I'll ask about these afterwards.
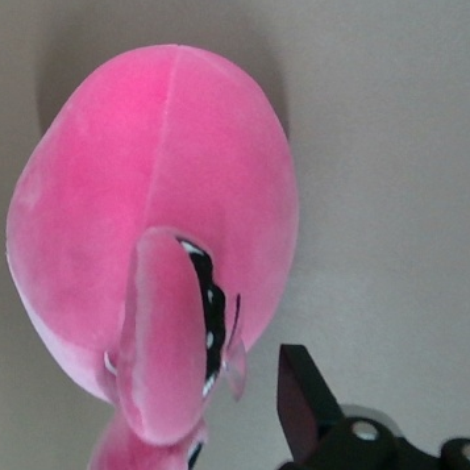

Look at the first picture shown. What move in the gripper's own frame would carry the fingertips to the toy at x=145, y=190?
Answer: 0.5 cm to the right / 5.7 cm up / 3.2 cm forward
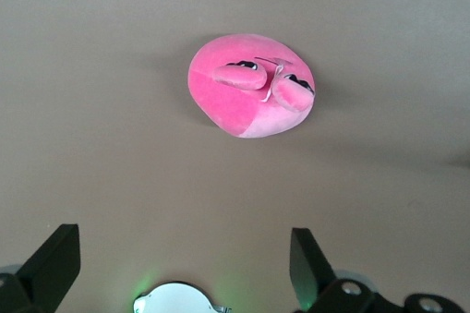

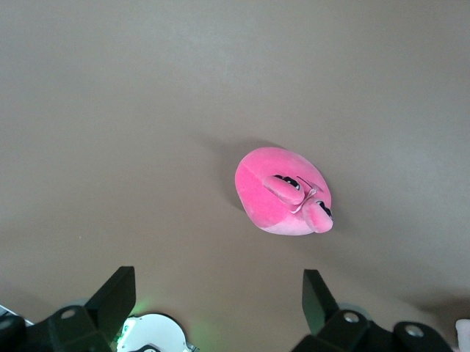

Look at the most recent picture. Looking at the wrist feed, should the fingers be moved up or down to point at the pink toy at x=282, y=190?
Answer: Up
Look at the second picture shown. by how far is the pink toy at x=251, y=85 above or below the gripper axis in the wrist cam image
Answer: 7.4 cm up
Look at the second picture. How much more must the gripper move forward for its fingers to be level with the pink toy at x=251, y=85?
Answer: 25.3 cm
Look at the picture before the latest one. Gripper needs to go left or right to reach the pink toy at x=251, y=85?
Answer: Right
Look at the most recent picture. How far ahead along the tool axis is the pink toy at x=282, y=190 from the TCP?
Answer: 24.4 cm
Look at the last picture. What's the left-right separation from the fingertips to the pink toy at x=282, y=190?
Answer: 7.5 cm to the right
